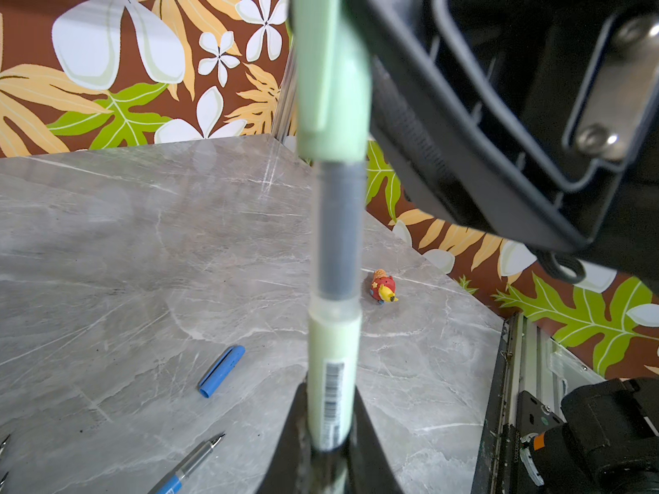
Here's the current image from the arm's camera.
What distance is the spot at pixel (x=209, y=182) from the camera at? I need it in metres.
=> about 0.516 m
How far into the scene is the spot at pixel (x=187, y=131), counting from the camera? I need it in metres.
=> about 0.582 m
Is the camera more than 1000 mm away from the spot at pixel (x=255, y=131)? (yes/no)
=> no
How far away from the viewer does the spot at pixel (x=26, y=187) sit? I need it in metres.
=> about 0.363 m
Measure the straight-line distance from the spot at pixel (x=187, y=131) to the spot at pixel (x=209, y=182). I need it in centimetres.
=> about 15.4 cm
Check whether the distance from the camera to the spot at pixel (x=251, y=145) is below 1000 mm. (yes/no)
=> yes
